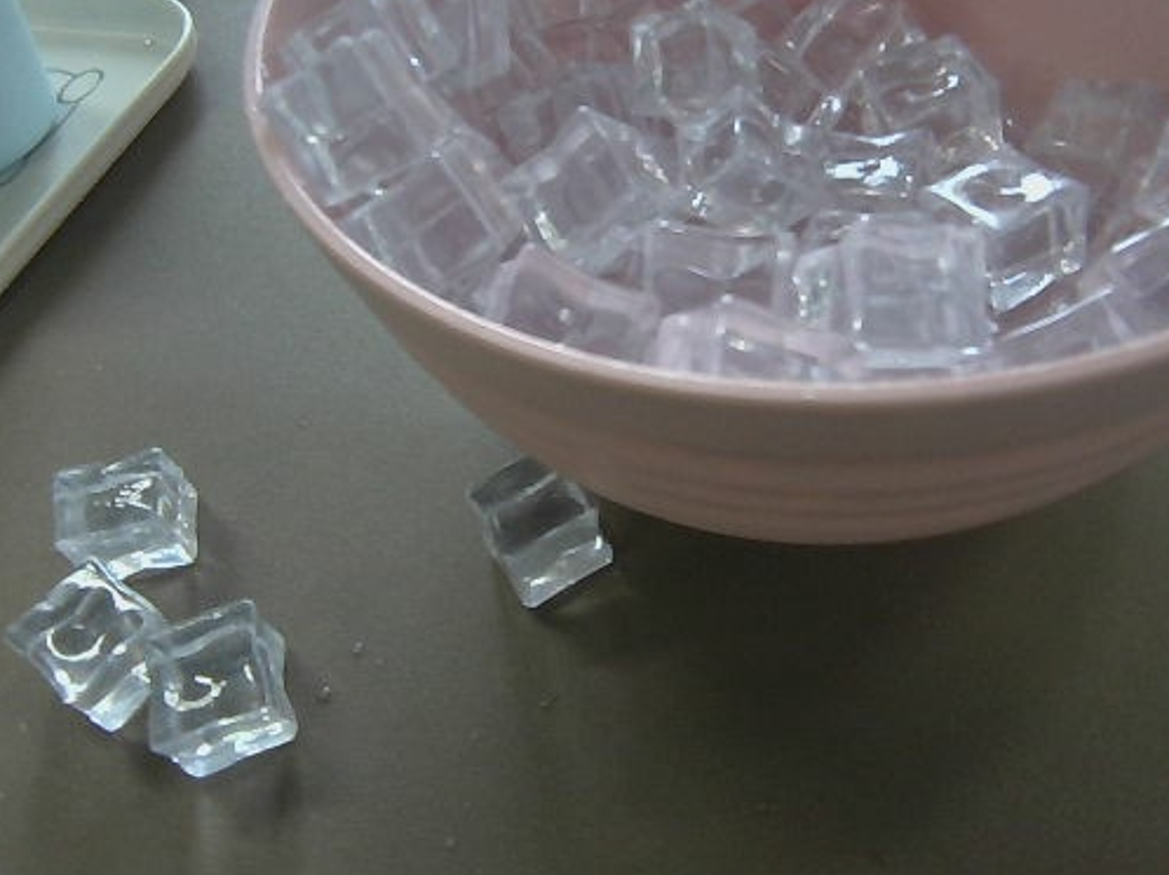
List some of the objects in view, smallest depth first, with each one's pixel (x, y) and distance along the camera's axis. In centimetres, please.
- clear ice cube: [728, 336]; 16.3 cm
- clear ice cube: [536, 292]; 16.9 cm
- clear ice cube: [914, 289]; 17.0 cm
- clear ice cube: [444, 226]; 18.4 cm
- clear ice cube: [217, 674]; 21.2 cm
- clear ice cube: [599, 177]; 21.5 cm
- clear ice cube: [90, 634]; 21.8 cm
- clear ice cube: [541, 528]; 23.0 cm
- clear ice cube: [132, 514]; 23.4 cm
- clear ice cube: [940, 87]; 25.2 cm

